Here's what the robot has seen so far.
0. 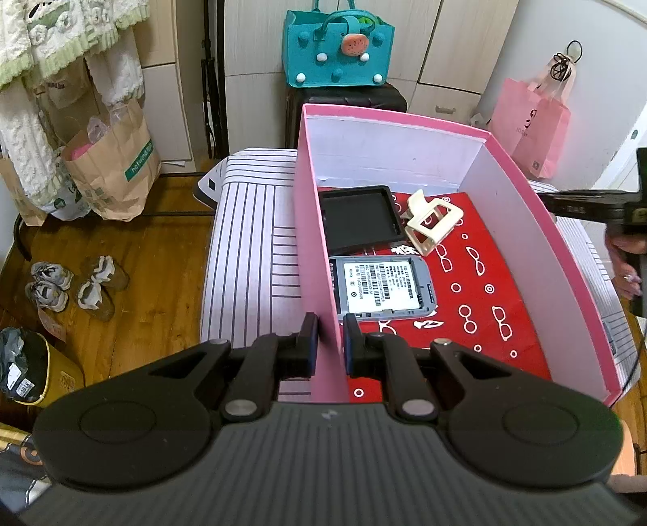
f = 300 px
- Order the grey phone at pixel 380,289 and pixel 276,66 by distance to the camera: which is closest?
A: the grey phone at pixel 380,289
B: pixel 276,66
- A: the grey phone at pixel 380,289
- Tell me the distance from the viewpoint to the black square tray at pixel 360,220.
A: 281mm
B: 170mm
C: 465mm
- A: 281mm
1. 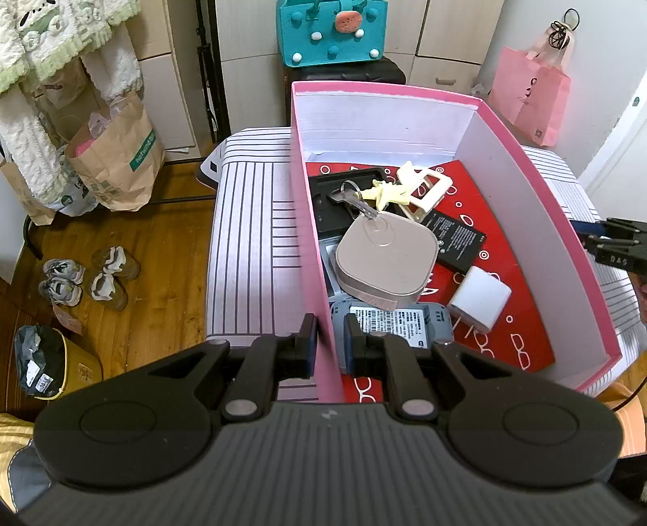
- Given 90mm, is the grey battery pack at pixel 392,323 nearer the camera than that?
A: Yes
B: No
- B: No
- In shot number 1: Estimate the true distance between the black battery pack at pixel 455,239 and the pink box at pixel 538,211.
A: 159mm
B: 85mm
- B: 85mm
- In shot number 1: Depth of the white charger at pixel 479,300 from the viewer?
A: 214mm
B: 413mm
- A: 214mm
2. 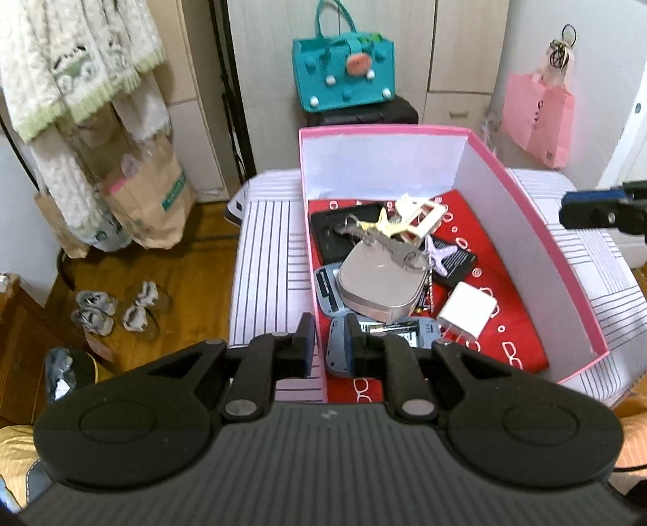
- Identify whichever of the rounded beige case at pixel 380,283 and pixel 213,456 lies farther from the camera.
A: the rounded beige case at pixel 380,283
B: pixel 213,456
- A: the rounded beige case at pixel 380,283
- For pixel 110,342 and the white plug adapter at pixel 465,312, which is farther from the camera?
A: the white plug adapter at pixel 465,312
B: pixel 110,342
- B: pixel 110,342
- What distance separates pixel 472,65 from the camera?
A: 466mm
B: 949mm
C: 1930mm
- B: 949mm
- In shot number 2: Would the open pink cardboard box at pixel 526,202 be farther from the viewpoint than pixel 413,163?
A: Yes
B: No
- B: No
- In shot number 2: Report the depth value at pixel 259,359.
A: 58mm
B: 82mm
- B: 82mm
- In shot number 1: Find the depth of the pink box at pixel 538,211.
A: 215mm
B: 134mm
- A: 215mm
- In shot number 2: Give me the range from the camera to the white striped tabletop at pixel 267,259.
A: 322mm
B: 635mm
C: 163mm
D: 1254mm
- A: 322mm
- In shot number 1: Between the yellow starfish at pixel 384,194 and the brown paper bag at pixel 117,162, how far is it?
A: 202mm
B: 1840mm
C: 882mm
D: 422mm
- C: 882mm
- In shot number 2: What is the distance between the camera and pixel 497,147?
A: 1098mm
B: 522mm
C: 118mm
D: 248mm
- A: 1098mm
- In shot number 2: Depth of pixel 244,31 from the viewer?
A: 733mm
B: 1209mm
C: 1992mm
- A: 733mm
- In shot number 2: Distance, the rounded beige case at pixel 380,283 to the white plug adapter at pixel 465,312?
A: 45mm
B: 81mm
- B: 81mm
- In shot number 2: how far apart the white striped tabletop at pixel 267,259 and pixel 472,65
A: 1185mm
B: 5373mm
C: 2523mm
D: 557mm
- A: 1185mm
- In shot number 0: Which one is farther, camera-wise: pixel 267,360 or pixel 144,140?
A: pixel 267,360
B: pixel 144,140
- B: pixel 144,140
